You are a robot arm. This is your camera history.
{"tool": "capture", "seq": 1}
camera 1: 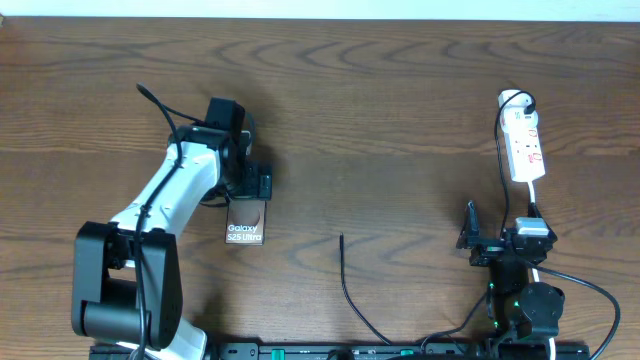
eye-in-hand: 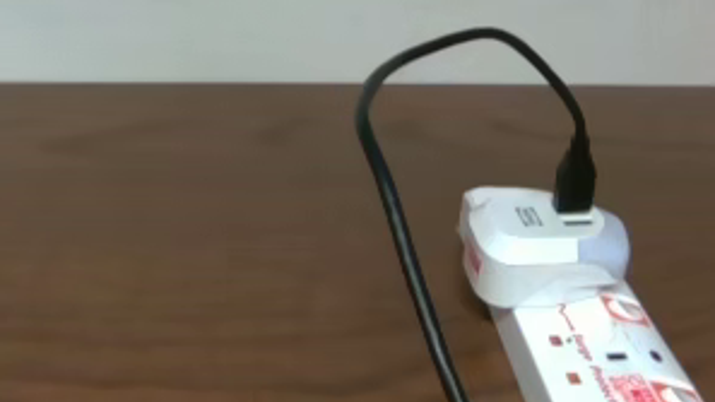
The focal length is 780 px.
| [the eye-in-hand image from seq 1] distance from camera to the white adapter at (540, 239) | 0.344m |
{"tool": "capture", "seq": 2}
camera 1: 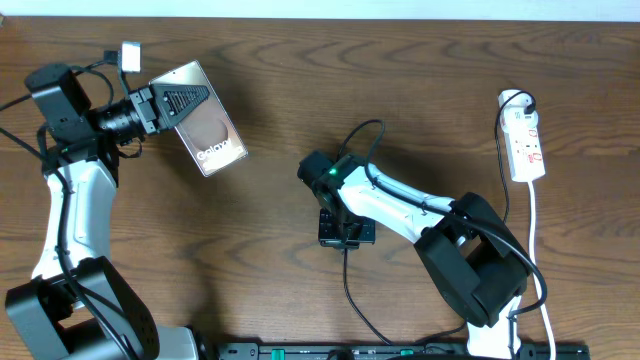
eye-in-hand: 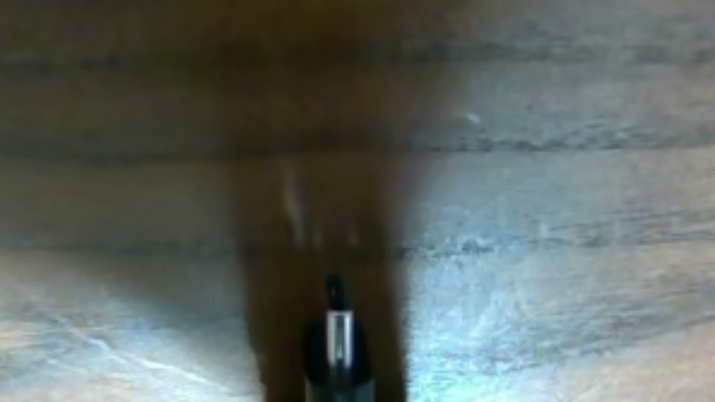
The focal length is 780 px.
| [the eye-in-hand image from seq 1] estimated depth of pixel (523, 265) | 0.341m |
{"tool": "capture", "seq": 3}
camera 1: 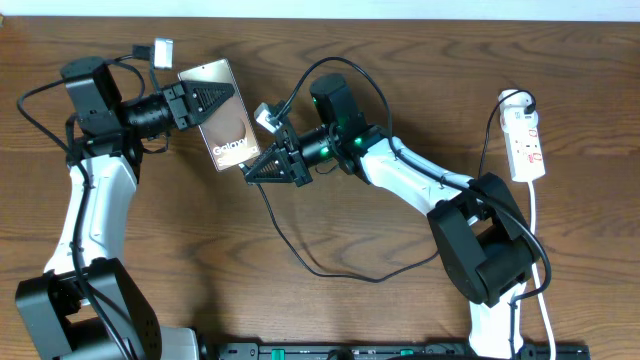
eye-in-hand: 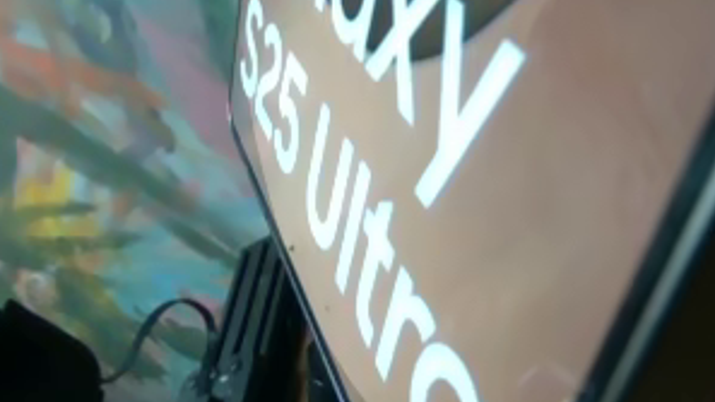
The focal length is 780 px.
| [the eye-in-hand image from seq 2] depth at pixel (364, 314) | 0.081m |
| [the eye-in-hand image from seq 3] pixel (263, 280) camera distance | 0.497m |
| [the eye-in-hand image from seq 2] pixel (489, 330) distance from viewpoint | 0.084m |
